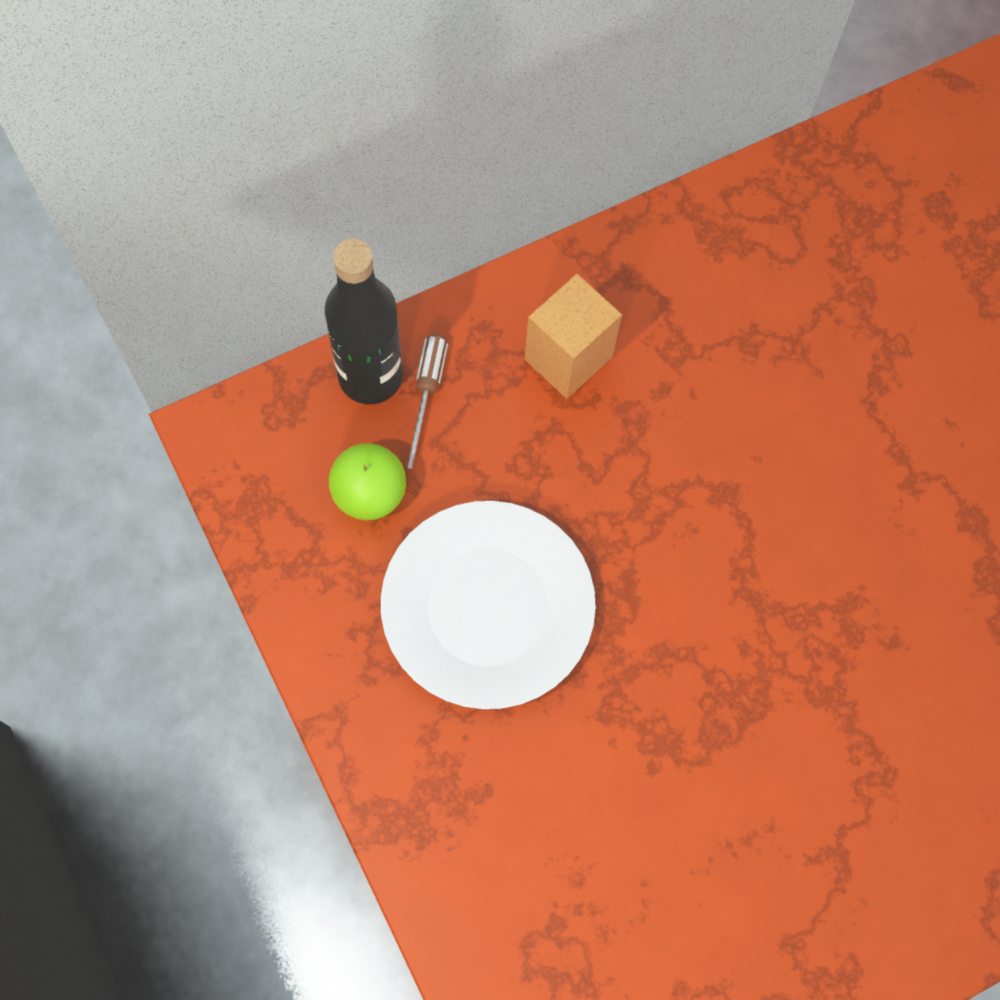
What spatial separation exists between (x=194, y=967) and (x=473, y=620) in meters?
0.883

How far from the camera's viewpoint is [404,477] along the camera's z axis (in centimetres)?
132.6

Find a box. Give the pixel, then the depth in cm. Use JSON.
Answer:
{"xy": [572, 335], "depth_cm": 131.3}

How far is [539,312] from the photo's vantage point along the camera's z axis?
1319 millimetres

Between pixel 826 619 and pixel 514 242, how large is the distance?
1.082m

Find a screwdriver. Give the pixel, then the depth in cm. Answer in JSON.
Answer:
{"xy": [428, 381], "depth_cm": 137.5}

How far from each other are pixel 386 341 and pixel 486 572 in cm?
22.2

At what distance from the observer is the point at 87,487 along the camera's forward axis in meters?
2.156

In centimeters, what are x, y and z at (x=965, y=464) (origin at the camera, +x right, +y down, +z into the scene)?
(42.3, -3.2, 138.2)

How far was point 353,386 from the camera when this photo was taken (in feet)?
4.445

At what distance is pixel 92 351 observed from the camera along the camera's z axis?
2222 millimetres

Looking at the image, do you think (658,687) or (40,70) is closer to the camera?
(658,687)

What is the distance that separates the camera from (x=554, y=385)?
4.569 feet

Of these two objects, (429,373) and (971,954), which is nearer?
(971,954)

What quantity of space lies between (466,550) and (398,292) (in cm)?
95.8

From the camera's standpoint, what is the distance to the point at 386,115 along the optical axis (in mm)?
1790

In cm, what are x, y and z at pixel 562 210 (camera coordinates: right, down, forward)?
(9.2, -42.7, 224.3)

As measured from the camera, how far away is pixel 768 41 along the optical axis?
81.88 inches
